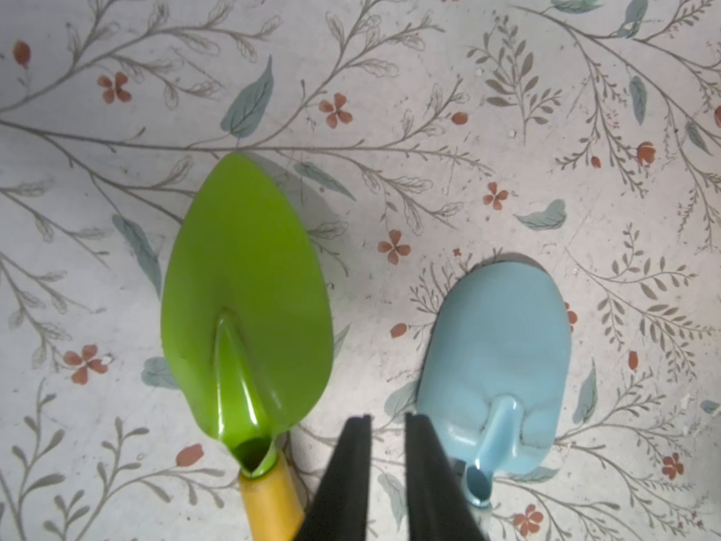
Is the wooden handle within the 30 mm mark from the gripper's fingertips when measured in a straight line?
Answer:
No.
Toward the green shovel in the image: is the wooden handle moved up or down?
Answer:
up
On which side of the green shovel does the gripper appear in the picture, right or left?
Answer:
right
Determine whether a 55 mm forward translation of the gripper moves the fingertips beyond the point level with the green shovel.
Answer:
Yes.
